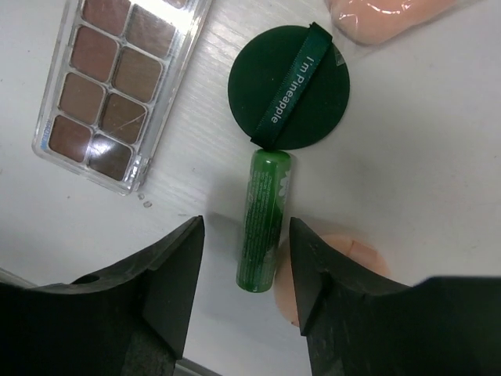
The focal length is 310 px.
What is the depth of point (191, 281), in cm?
12.3
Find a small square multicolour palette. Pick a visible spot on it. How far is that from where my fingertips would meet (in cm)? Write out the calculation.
Where the fingertips would meet: pixel (245, 225), depth ≈ 14.9 cm
Small square multicolour palette: pixel (122, 54), depth ≈ 13.5 cm
Forward = object depth - fingertip depth = 13.5 - 14.9 = -1.4 cm
Right of the fingertips ≈ -5.4 cm
Down from the fingertips ≈ -7.7 cm
Straight-line distance = sqrt(forward^2 + right^2 + down^2) = sqrt((-1.4)^2 + (-5.4)^2 + (-7.7)^2) = 9.5 cm
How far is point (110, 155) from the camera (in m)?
0.149
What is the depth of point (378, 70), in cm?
13.2
